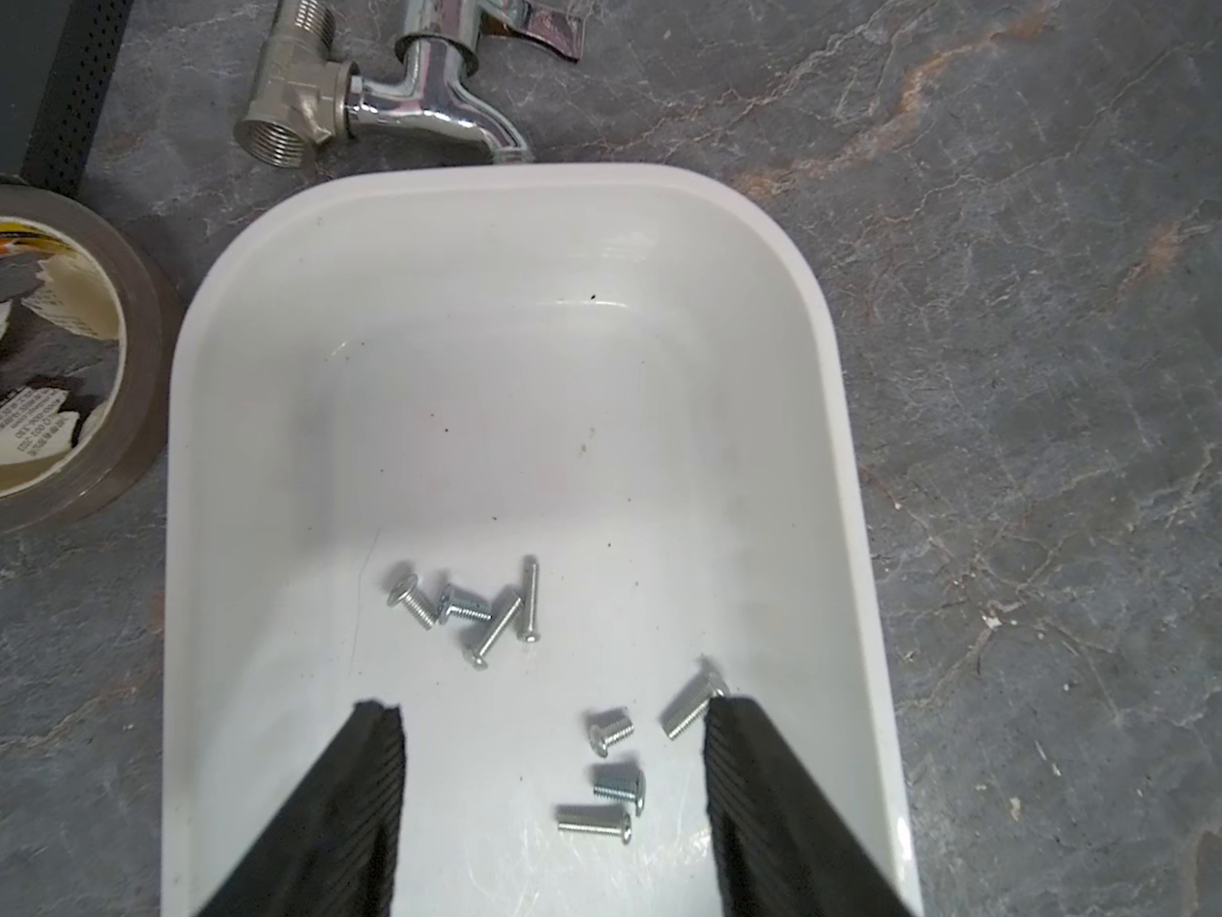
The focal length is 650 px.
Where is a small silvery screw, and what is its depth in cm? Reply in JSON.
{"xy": [596, 817], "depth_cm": 19.9}
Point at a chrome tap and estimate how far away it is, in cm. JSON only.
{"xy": [313, 104], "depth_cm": 21.1}
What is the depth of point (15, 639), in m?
0.20
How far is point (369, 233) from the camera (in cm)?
17.4
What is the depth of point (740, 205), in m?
0.17
